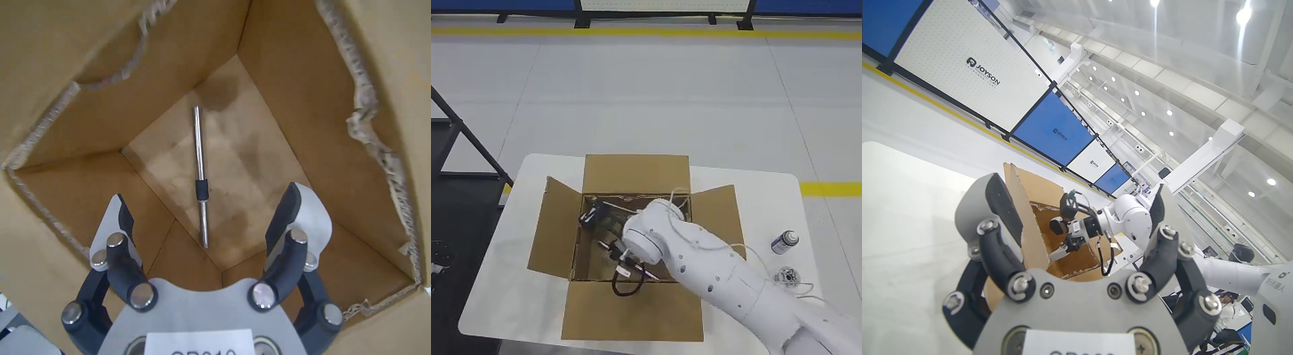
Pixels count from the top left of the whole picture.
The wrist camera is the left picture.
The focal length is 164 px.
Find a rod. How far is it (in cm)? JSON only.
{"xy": [198, 144], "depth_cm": 23.9}
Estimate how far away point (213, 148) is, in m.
0.250
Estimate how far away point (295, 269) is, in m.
0.067
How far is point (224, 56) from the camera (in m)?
0.194
